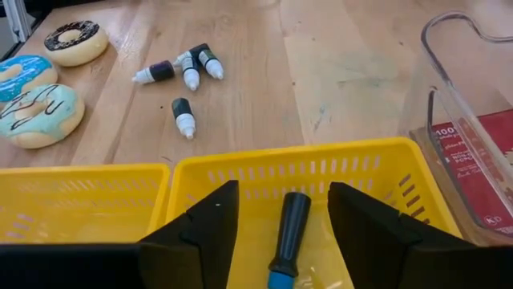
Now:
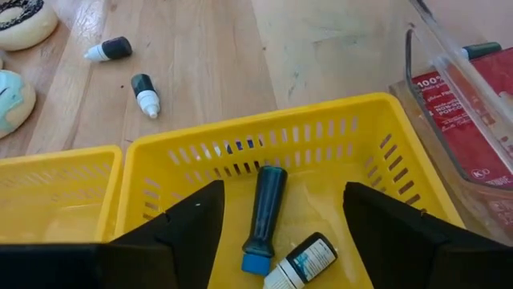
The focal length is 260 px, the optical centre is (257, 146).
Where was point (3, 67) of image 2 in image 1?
[57, 80]
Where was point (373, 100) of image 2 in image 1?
[396, 144]
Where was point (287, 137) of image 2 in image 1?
[314, 168]
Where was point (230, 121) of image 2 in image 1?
[267, 151]
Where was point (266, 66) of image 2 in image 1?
[294, 100]
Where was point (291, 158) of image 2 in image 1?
[315, 187]
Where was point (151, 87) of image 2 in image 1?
[189, 111]
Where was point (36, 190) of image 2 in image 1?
[85, 195]
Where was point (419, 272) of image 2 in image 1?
on the gripper
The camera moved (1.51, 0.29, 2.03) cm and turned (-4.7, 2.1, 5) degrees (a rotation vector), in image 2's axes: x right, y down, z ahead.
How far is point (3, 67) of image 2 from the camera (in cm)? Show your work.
Match in image 1: (57, 80)
Lens distortion: small
Corrected for the turn = (57, 80) rotated by (4.7, -2.1, -5) degrees = (30, 74)
Disparity in x = 30 - 3 = 27 px
Pixels from centre = 30 - 257 = -227 px
Depth = (focal length * move right - pixels from centre * move ahead) / disparity = (260 * 1.51 - (-227) * 2.03) / 27 = (392.6 - (-460.81)) / 27 = 853.41 / 27 = 31.6 cm
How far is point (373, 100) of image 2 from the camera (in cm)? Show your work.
Match in image 1: (396, 144)
Lens distortion: small
Corrected for the turn = (396, 144) rotated by (4.7, -2.1, -5) degrees = (383, 111)
Disparity in y = 111 - 100 = 11 px
Pixels from centre = 111 - 146 = -35 px
Depth = (focal length * move down - pixels from centre * move ahead) / disparity = (260 * 0.29 - (-35) * 2.03) / 11 = (75.4 - (-71.05)) / 11 = 146.45 / 11 = 13.3 cm
